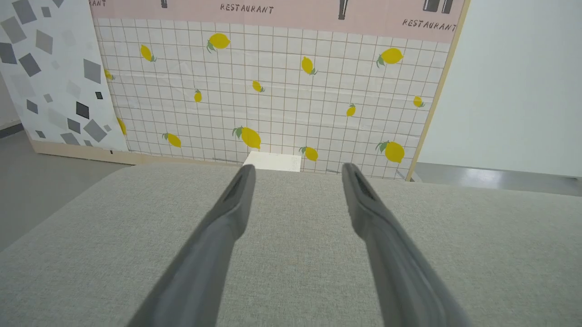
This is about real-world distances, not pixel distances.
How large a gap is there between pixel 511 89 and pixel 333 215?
115.9 centimetres

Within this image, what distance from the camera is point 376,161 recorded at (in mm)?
945

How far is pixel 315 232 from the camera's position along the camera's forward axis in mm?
281

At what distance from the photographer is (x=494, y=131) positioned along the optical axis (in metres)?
1.023

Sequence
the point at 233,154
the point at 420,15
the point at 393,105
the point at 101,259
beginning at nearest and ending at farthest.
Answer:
1. the point at 101,259
2. the point at 420,15
3. the point at 393,105
4. the point at 233,154

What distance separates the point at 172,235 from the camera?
267 mm

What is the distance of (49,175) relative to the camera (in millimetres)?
974

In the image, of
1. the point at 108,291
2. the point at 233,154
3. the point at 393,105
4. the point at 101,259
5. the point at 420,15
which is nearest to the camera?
the point at 108,291

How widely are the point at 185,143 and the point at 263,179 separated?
0.731 m

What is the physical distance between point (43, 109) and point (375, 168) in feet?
4.979

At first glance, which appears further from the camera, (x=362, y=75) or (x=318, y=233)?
(x=362, y=75)

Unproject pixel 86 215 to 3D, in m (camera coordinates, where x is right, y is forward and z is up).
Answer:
(-0.274, 0.292, -0.082)

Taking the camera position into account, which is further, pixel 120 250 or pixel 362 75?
pixel 362 75

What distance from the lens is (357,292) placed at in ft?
0.697

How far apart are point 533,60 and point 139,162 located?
1.800 metres

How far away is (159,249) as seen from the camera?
246 millimetres

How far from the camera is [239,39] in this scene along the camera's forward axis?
0.777 m

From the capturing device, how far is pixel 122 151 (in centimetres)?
104.5

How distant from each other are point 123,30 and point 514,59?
1.541 meters

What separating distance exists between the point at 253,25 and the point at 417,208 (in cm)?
73.8

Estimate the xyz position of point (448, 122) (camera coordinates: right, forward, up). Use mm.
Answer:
(740, 1027, 153)

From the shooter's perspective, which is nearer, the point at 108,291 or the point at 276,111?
the point at 108,291

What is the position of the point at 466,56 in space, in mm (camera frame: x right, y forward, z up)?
(730, 894, 411)
